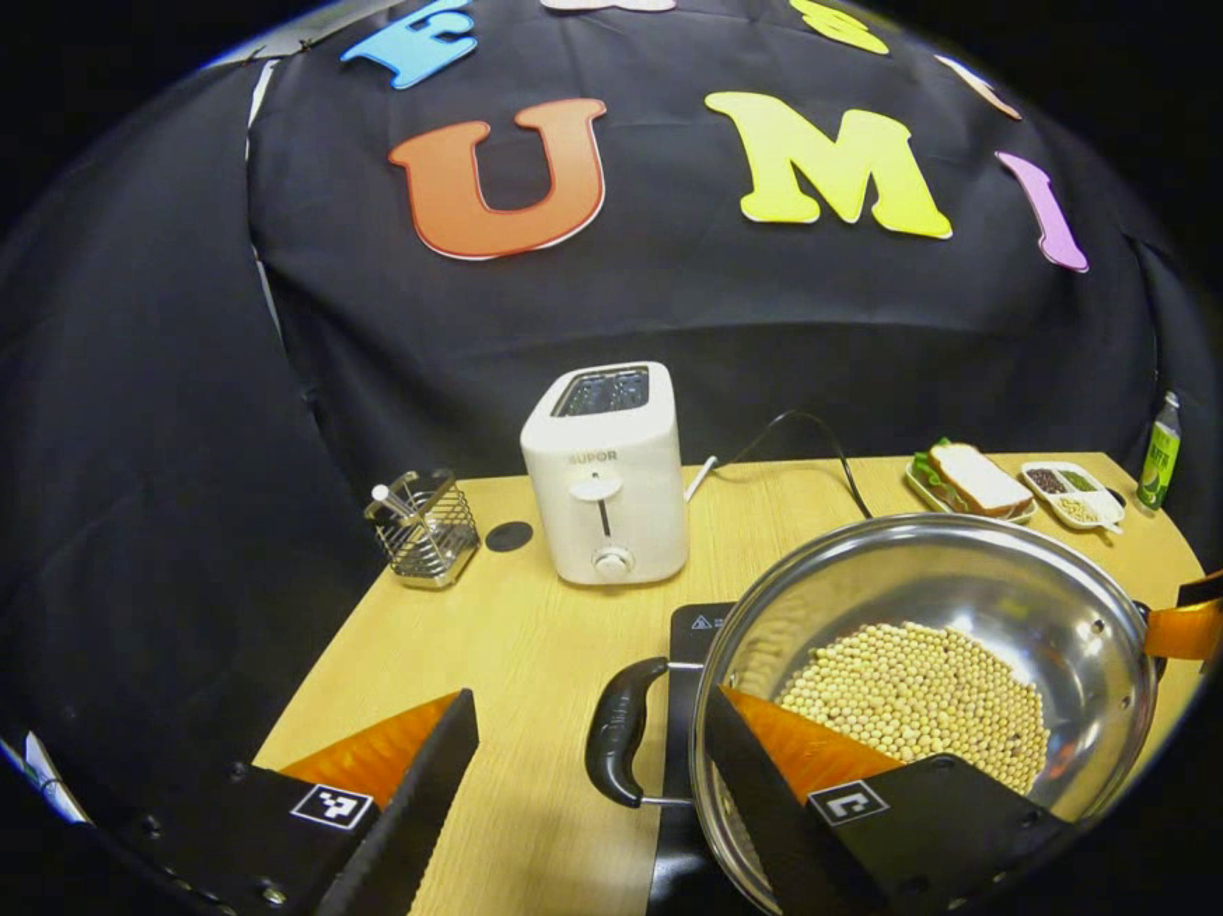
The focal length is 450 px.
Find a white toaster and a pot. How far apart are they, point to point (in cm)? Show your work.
White toaster: at (598, 432), depth: about 29.8 cm
Pot: at (967, 572), depth: about 19.7 cm
Gap across the image: about 24.0 cm
Depth gap = 29.8 - 19.7 = 10.1 cm
Total distance = sqrt(gap across the image^2 + depth gap^2) = sqrt(24.0^2 + 10.1^2) = 26.0 cm
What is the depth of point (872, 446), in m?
0.57
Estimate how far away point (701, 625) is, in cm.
27.0
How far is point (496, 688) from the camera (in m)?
0.29
